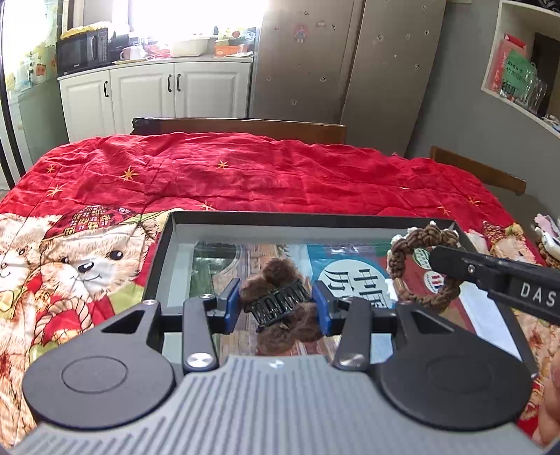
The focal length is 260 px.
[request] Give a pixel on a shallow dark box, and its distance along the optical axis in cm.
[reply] (308, 218), 24cm
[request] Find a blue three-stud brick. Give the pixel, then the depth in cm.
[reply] can't see any blue three-stud brick
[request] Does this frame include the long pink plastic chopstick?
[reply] nope
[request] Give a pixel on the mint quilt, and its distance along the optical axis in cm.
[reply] no mint quilt visible
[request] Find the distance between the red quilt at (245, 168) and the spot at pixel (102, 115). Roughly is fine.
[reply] 163cm
